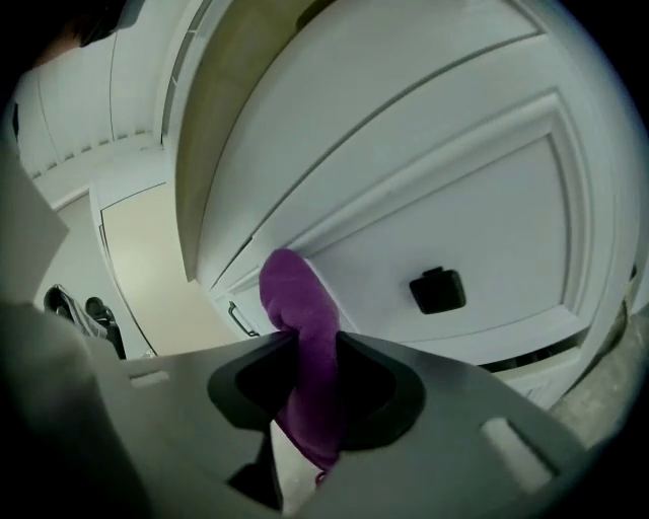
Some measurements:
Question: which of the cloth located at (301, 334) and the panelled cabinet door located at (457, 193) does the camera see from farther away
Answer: The cloth.

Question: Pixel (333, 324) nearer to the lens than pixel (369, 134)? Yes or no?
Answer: no

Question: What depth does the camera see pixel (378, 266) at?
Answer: 10.8 cm, roughly.

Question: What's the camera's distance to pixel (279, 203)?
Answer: The depth is 12.2 cm.

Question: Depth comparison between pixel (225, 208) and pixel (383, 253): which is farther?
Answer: Pixel (225, 208) lies farther out.

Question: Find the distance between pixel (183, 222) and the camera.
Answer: 18.6 cm or so.

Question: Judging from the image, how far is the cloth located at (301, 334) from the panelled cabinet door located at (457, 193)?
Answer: I get 12.5 cm.

